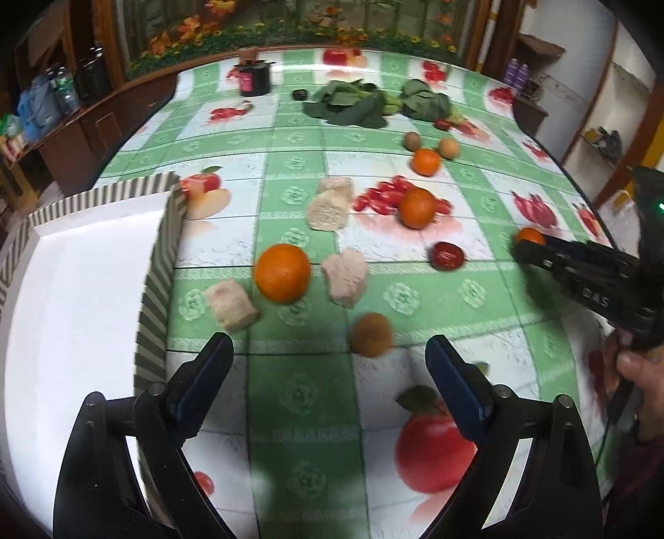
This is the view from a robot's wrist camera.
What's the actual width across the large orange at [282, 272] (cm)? ~3.1 cm
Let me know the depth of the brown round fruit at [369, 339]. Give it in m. ~0.141 m
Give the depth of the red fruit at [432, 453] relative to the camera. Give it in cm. ~10.6 cm
